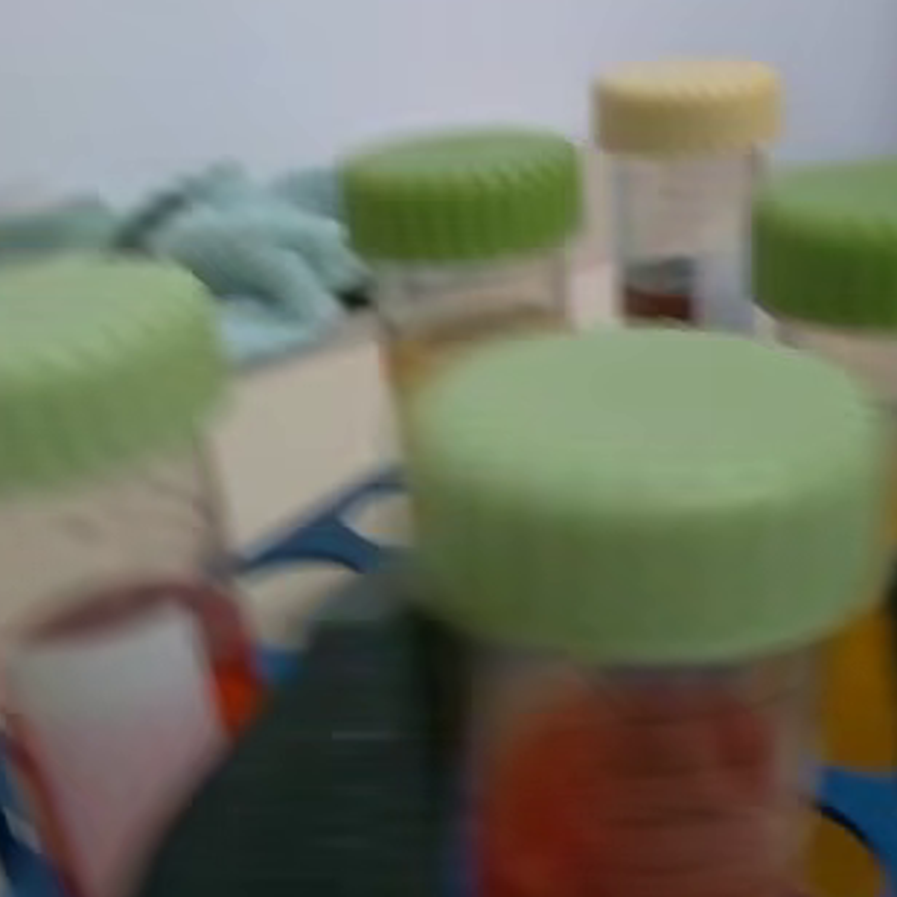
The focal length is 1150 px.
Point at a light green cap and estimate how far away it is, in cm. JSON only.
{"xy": [639, 496], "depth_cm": 7.7}
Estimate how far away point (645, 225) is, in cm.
21.1
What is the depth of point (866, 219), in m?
0.120
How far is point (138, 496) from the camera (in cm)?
11.0
